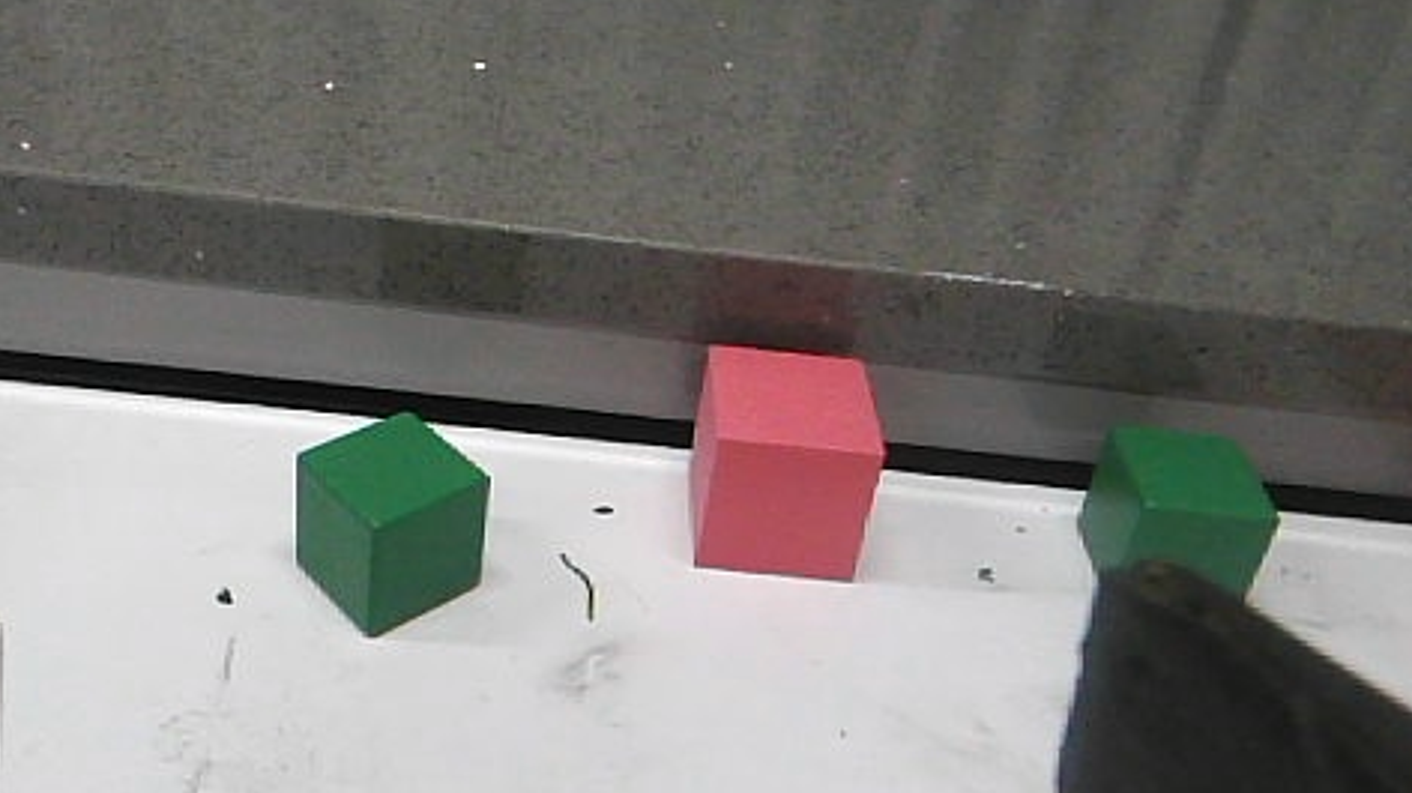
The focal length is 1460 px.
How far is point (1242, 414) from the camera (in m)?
0.577
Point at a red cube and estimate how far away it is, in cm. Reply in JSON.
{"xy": [788, 456], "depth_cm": 50.9}
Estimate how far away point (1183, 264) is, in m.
0.575
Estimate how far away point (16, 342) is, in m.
0.596
